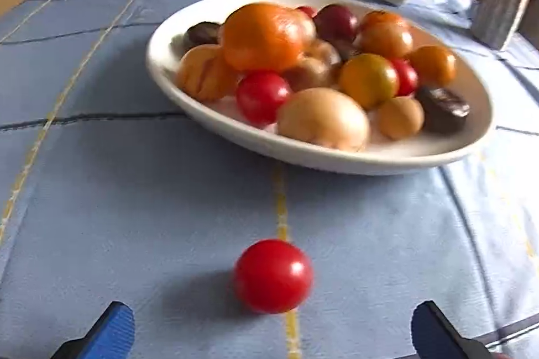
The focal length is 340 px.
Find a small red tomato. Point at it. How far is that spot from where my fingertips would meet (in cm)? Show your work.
Where the fingertips would meet: pixel (271, 299), depth ≈ 13.1 cm
Small red tomato: pixel (272, 274), depth ≈ 12.1 cm
Forward = object depth - fingertip depth = 12.1 - 13.1 = -1.0 cm
Right of the fingertips ≈ 0.0 cm
Down from the fingertips ≈ -1.2 cm
Total distance = sqrt(forward^2 + right^2 + down^2) = sqrt((-1.0)^2 + 0.0^2 + (-1.2)^2) = 1.6 cm
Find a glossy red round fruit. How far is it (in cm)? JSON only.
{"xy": [407, 75], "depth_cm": 21.1}
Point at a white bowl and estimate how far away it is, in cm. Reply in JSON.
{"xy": [223, 120], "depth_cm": 15.1}
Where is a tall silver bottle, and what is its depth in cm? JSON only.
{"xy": [502, 5], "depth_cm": 33.9}
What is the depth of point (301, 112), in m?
0.151
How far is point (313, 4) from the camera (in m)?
0.298
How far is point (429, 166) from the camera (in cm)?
15.3
